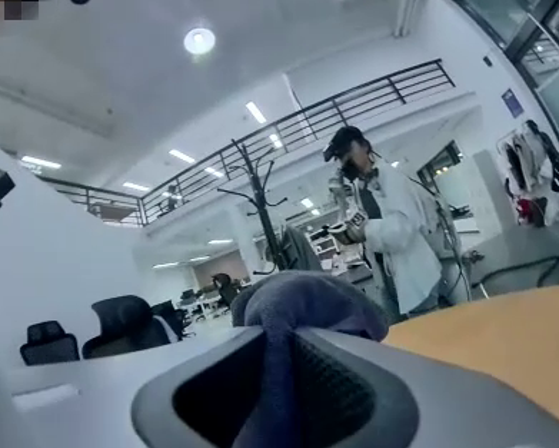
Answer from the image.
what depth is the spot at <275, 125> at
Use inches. The camera is 159.5 inches from the spot at <275, 125>.
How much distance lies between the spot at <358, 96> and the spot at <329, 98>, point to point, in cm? They're about 53.5 centimeters apart.
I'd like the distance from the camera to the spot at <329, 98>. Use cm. Around 368.6 centimeters.
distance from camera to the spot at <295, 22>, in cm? It's about 296.3 centimeters away.
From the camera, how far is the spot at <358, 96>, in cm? 351.4 centimeters from the camera.
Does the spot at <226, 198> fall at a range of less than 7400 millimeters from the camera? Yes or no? Yes.
